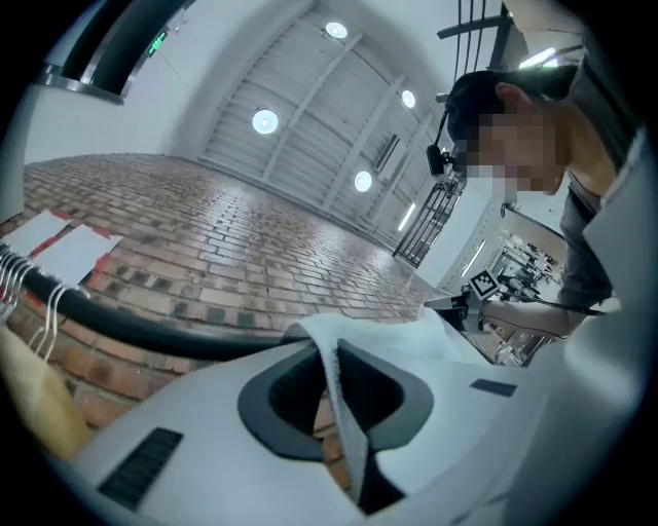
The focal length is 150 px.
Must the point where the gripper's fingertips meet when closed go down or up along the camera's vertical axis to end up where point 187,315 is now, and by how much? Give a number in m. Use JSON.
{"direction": "down", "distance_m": 0.070}

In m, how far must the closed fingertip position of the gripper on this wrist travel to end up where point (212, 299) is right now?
0.375

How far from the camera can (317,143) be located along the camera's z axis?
359.2 cm

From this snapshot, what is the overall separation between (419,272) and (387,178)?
3.364 m

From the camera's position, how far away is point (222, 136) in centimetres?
257.5

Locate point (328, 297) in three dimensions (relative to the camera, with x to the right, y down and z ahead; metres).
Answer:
(0.006, 0.163, 0.640)

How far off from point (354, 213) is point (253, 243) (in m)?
4.788

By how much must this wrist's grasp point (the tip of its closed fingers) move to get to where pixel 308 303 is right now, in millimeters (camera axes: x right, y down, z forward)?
(-72, 106, 427)

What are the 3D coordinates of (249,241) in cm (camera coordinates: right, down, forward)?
(-37.7, -8.2, 70.5)

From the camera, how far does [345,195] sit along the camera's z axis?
4670 millimetres

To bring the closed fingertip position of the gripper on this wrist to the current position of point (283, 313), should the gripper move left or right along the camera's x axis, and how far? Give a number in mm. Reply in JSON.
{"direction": "left", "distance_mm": 136}

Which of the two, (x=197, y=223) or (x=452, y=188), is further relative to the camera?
(x=452, y=188)

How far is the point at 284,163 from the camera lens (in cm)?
354.3

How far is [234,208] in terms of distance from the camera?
1.034 m

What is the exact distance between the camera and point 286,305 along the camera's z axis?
0.466 meters

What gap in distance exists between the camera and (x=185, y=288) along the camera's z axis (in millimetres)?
307

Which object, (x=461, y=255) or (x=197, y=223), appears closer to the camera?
(x=197, y=223)

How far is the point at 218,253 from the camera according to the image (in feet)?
1.642

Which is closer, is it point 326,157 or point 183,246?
point 183,246

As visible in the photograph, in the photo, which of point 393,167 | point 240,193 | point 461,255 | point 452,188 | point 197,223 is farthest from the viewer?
point 393,167

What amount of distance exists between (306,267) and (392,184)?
5.433 metres

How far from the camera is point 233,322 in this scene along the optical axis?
0.318 meters

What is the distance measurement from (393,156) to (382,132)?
868mm

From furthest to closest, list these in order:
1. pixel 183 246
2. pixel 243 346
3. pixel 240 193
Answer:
pixel 240 193 > pixel 183 246 > pixel 243 346

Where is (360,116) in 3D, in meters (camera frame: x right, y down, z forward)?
(0.969, -4.154, 3.530)

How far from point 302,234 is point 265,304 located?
3.085ft

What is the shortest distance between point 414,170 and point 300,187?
14.414 feet
